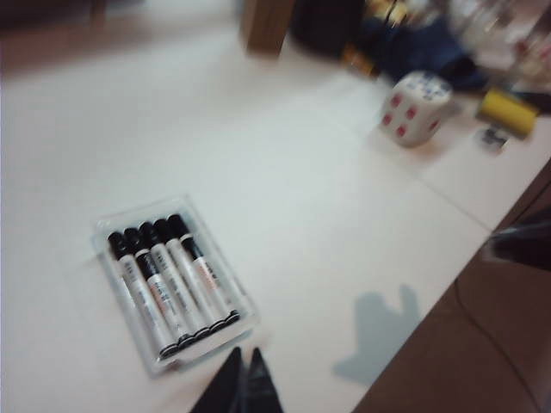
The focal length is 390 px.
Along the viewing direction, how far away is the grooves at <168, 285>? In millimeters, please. About 379 millimeters
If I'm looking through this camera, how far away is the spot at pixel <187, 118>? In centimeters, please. About 56.5 centimeters
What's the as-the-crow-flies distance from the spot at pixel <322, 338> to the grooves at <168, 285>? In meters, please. About 0.162 meters
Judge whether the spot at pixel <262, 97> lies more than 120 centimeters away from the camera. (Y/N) N
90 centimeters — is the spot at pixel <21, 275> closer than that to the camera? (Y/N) Y
